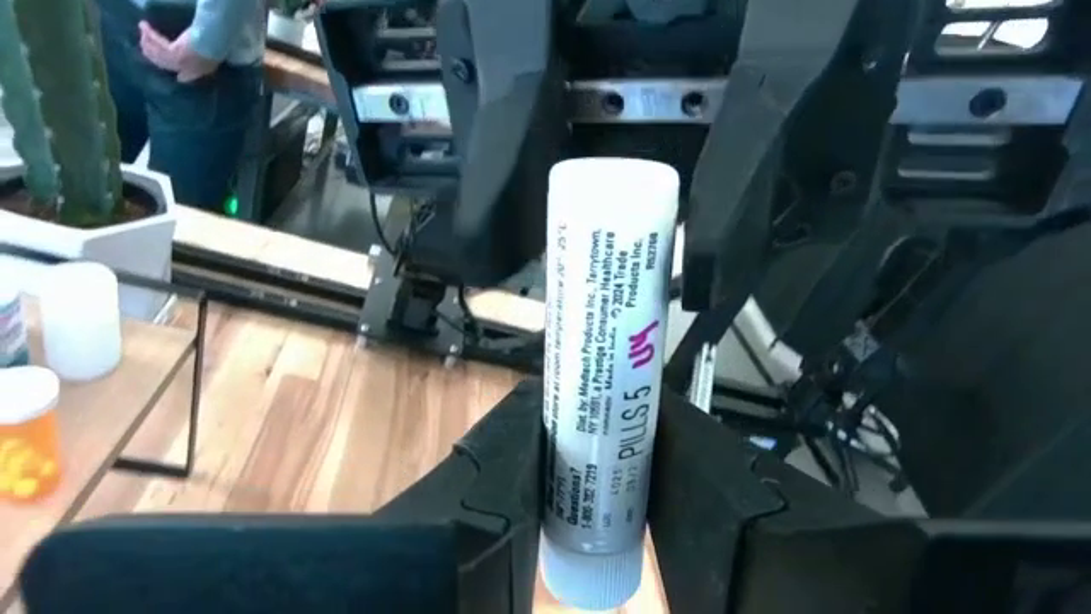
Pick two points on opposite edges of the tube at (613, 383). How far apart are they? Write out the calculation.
Actual size ~ 1.7 cm
Edge pixels: (544, 379), (660, 386)
Size in the image = sqrt((660 - 544)**2 + (386 - 379)**2) = 116 px
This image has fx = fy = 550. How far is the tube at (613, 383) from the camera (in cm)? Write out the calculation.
Depth = focal length * actual size / size in the image = 550 * 1.7 / 116 = 8.1 cm
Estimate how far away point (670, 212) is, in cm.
7.4
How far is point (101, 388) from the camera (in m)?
0.314
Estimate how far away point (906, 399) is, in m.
2.411
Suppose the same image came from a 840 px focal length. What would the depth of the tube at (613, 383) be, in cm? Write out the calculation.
Depth = focal length * actual size / size in the image = 840 * 1.7 / 116 = 12.3 cm
